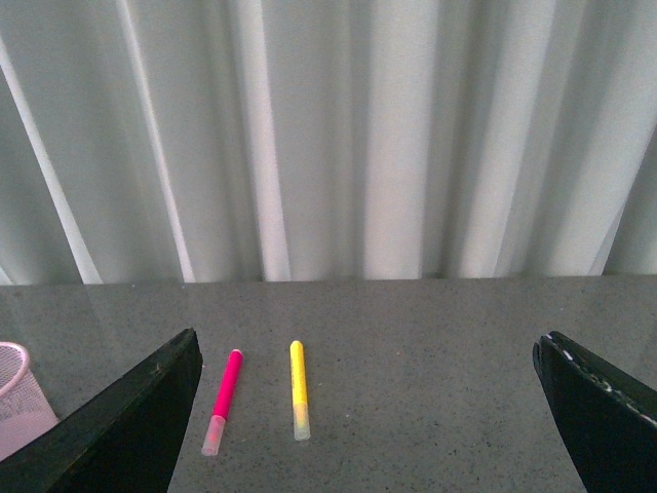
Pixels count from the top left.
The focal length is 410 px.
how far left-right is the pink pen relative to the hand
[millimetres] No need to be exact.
Left by 120 millimeters
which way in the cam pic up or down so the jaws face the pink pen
Down
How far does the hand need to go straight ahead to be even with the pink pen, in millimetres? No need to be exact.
234 millimeters
